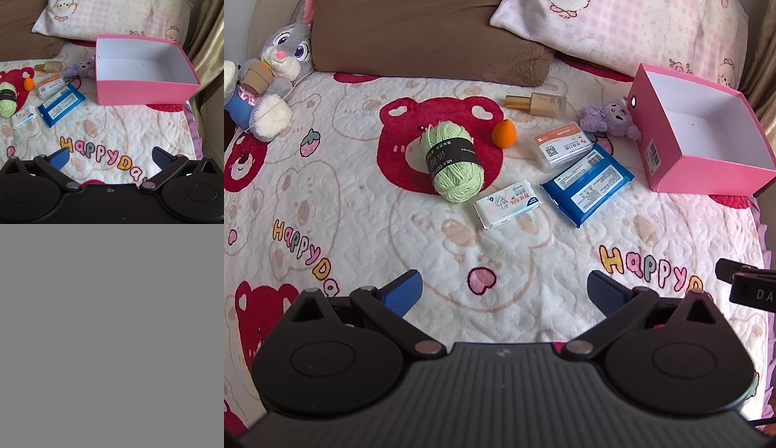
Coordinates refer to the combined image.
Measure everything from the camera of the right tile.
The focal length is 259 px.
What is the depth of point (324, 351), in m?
0.05
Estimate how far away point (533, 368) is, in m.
0.05
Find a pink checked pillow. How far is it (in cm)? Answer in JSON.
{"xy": [620, 31], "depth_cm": 37.9}
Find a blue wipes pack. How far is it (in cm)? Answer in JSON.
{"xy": [586, 184], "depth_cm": 36.2}
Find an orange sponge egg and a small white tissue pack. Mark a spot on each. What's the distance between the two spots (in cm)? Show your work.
Orange sponge egg: at (504, 133), depth ≈ 38.2 cm
Small white tissue pack: at (507, 207), depth ≈ 34.9 cm
Offset across the image ≈ 11.4 cm
Depth offset = 38.2 − 34.9 = 3.3 cm
Straight-line distance = √(offset across the image² + depth offset²) = √(11.4² + 3.3²) = 11.9 cm
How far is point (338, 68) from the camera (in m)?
0.49
